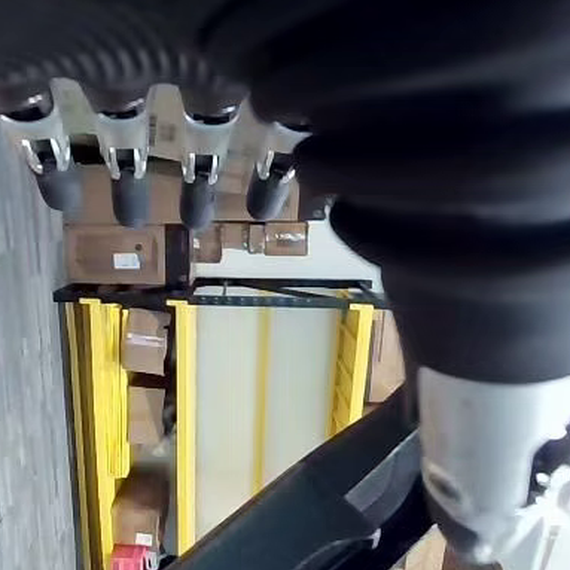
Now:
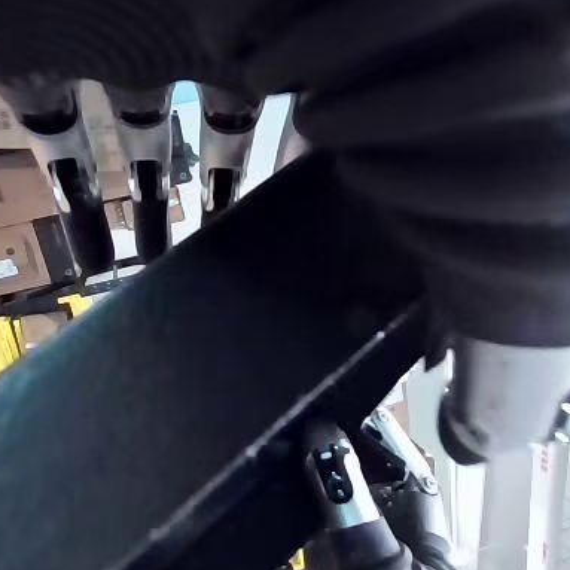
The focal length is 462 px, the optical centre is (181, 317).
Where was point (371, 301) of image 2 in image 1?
moved
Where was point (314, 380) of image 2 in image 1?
moved
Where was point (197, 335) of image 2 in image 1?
moved
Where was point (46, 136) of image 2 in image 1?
on the gripper
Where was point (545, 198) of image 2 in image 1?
on the gripper
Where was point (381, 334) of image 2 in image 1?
moved
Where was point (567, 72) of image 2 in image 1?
on the gripper
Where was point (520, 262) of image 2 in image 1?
on the gripper
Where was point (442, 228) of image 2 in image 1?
on the gripper
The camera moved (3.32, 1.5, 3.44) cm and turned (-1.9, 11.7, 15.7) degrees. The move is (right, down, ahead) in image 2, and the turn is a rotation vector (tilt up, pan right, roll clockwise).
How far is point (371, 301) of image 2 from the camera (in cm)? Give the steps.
In image 1: it moved, so can't triangulate
Estimated depth ≈ 10.7 cm
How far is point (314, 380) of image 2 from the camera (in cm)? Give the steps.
In image 1: it moved, so can't triangulate
Estimated depth ≈ 10.1 cm
